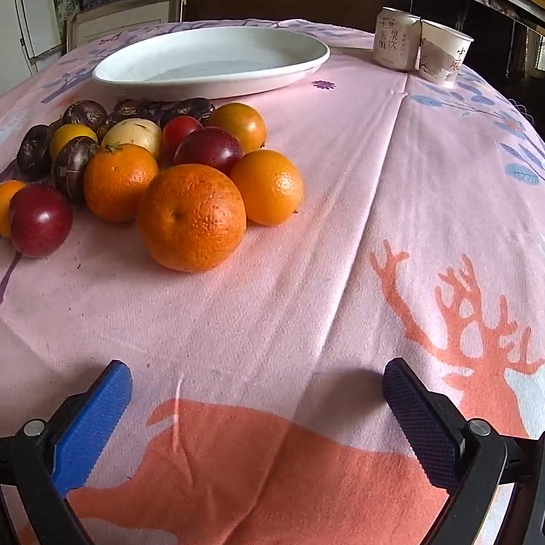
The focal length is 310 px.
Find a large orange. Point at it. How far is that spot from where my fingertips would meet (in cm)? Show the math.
Where the fingertips would meet: at (261, 361), depth ≈ 12.9 cm
Large orange: at (191, 223), depth ≈ 11.3 cm
Forward = object depth - fingertip depth = 11.3 - 12.9 = -1.6 cm
Right of the fingertips ≈ -2.6 cm
Down from the fingertips ≈ -5.6 cm
Straight-line distance = √(forward² + right² + down²) = √((-1.6)² + (-2.6)² + (-5.6)²) = 6.4 cm
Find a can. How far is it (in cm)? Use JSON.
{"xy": [395, 39], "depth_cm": 28.9}
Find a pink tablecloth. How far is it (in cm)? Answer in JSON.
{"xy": [358, 235], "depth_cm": 15.0}
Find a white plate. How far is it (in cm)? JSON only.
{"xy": [207, 61], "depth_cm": 30.8}
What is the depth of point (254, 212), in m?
0.14
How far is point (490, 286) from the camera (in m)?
0.13
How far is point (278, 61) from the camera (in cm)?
30.0
